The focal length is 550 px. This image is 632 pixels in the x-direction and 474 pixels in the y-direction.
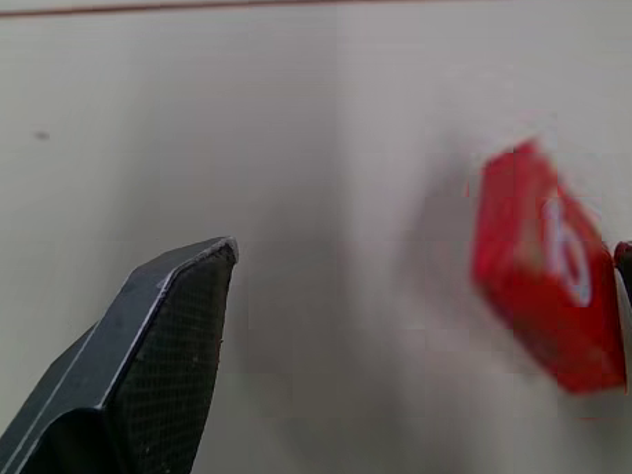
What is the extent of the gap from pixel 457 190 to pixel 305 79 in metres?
0.042

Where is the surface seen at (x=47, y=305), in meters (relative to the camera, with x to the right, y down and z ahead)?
(-0.050, 0.013, 0.102)

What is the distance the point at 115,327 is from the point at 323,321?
42 millimetres

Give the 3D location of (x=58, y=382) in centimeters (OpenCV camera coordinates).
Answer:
(-2.9, 1.6, 6.2)

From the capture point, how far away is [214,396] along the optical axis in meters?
0.094

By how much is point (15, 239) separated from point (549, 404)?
10.6 centimetres

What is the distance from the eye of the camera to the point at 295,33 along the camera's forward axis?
0.417ft

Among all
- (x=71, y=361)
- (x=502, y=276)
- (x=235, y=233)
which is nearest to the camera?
(x=71, y=361)

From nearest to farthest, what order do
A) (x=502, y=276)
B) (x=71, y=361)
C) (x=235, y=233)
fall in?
(x=71, y=361), (x=502, y=276), (x=235, y=233)

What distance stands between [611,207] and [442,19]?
5.8cm

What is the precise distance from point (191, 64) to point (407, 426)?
9.0 centimetres

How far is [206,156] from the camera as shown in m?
0.115

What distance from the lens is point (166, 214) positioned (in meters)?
0.110

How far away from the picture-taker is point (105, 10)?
0.131m

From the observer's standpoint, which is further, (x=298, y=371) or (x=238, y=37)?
(x=238, y=37)

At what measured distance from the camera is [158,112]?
12.0 centimetres

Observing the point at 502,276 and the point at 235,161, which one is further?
the point at 235,161

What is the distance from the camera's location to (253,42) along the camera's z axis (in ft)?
0.414

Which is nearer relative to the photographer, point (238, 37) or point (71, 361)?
point (71, 361)

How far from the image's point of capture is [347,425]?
0.094 m

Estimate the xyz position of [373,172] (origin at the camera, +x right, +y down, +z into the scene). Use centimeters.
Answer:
(1.2, -1.3, 11.3)

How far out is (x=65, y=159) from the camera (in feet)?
0.379
